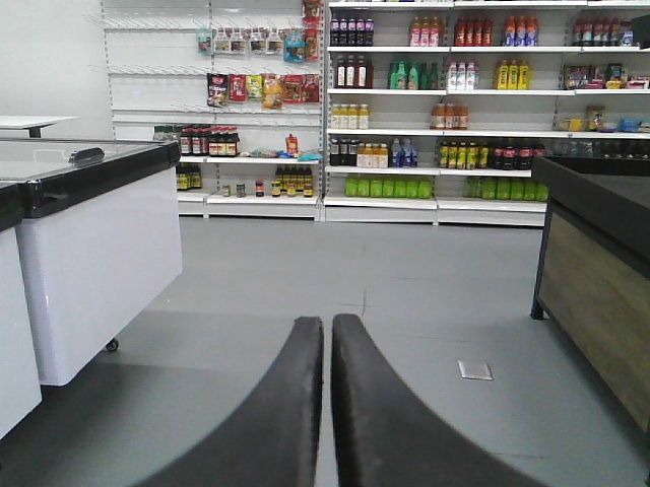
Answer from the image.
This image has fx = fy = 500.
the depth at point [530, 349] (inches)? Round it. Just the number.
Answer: 81
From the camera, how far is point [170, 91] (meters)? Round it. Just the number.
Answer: 4.12
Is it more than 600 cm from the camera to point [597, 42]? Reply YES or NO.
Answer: NO
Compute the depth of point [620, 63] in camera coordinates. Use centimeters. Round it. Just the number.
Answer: 364
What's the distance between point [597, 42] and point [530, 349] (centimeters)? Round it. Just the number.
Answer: 255
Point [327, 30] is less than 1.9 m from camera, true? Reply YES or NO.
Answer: NO
